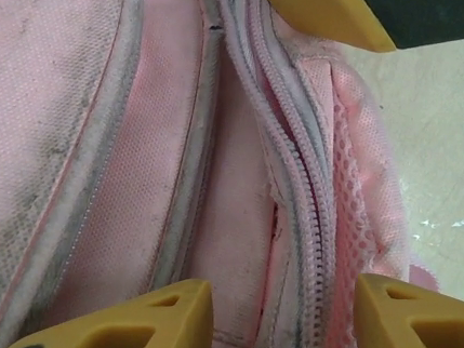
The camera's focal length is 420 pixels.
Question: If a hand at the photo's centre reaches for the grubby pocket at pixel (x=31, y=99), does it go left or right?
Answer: left

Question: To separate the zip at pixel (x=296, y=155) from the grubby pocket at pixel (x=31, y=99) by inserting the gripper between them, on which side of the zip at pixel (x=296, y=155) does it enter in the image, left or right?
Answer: left

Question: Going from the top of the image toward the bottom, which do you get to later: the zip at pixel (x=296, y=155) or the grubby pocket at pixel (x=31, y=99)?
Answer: the zip

